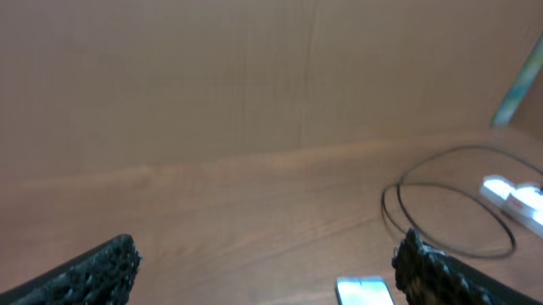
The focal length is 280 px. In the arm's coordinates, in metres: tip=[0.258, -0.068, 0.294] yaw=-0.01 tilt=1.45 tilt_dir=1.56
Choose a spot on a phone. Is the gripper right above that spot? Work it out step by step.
Phone: pixel (361, 291)
Spot straight below the gripper: below the picture
Error right in the picture ~ 0.148 m
Error up in the picture ~ 0.163 m
Picture right, in the arm's axes = (cos(yaw), sin(yaw)) = (cos(-0.01), sin(-0.01)) = (1.000, -0.010)
Picture up, in the arm's axes = (-sin(yaw), cos(yaw)) = (0.010, 1.000)
Move = error right * picture right + error up * picture up = 0.148 * (1.000, -0.010) + 0.163 * (0.010, 1.000) = (0.150, 0.162) m
Goal = tip + move = (0.258, -0.068) + (0.150, 0.162) = (0.408, 0.094) m
Length of the move = sqrt(0.150**2 + 0.162**2) = 0.221 m
Lined up (within 0.02 m)? 0.221 >= 0.02, so no
